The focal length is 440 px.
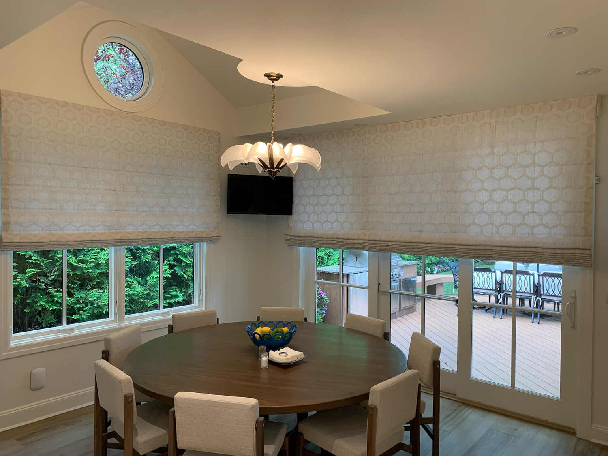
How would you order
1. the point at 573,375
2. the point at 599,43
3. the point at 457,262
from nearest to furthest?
1. the point at 599,43
2. the point at 573,375
3. the point at 457,262

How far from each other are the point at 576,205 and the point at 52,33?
4322 millimetres

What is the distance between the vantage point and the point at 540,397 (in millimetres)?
3619

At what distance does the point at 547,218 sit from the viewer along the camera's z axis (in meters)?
3.42

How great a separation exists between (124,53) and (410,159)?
287cm

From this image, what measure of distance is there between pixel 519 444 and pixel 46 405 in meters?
3.78

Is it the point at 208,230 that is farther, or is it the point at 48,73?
the point at 208,230

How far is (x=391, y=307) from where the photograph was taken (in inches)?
180

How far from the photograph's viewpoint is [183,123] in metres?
4.54

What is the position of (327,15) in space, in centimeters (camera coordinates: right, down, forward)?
(11, -98, 202)

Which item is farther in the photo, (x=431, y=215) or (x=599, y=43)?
(x=431, y=215)

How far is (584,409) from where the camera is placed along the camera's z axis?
3.37 m

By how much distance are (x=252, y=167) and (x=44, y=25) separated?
2.46 meters

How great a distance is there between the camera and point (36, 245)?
347 centimetres

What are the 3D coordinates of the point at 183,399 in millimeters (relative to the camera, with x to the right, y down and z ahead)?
(-573, 810, 2068)

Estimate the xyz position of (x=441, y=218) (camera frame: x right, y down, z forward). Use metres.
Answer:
(1.25, -0.09, 3.98)

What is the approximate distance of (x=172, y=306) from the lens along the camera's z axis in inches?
185

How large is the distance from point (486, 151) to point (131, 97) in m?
3.28

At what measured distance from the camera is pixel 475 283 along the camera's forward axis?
158 inches

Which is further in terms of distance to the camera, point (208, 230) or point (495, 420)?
point (208, 230)

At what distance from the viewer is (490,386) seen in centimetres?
388

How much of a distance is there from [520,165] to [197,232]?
3157 mm

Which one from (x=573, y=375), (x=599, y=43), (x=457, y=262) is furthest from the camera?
(x=457, y=262)
